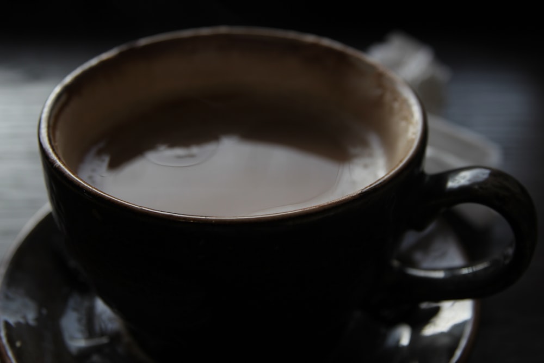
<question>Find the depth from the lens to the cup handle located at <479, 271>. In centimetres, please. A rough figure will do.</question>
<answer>21</answer>
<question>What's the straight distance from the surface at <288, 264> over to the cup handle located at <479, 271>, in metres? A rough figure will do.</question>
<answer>0.05</answer>
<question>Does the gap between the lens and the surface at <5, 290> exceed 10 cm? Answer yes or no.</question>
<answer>yes</answer>
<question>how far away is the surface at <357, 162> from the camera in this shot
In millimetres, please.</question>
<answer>250</answer>
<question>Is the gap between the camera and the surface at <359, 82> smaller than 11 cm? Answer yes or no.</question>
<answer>no</answer>
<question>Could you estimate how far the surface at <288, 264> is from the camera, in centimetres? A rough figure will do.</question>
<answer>19</answer>
